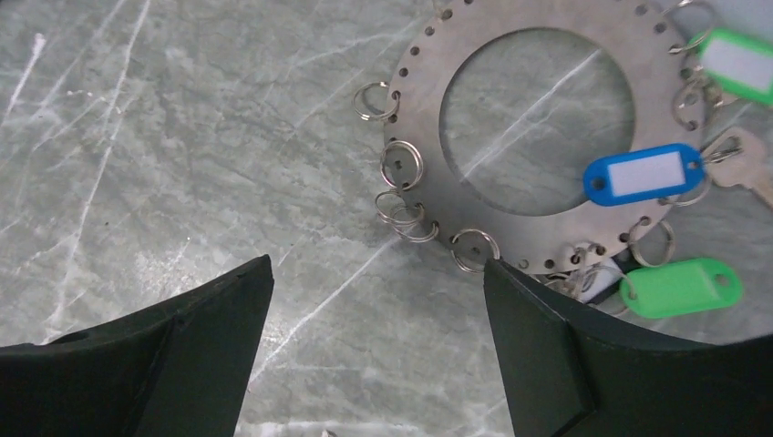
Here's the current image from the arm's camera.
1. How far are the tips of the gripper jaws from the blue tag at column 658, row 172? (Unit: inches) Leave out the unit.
5.0
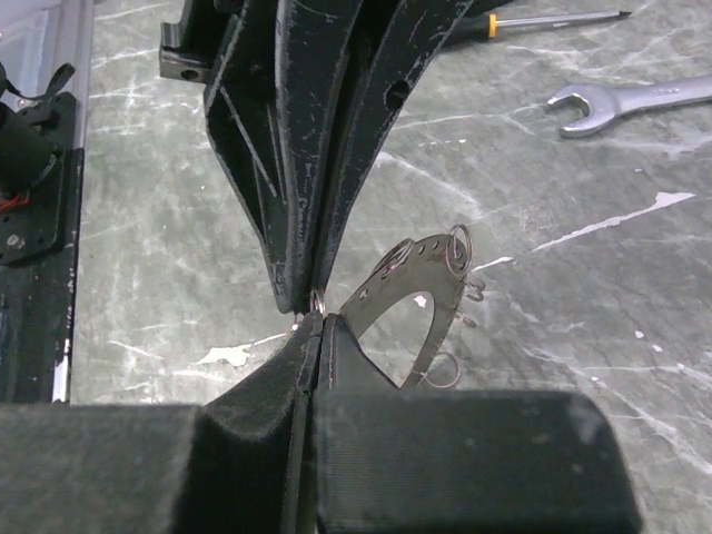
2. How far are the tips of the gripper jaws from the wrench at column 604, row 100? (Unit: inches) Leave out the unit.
11.2
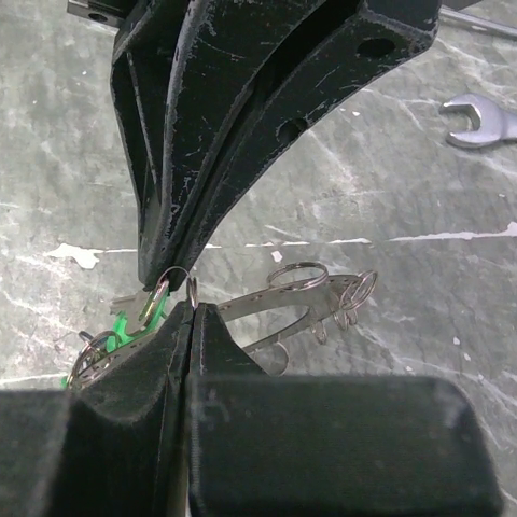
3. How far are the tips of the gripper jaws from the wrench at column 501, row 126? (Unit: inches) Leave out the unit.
11.6
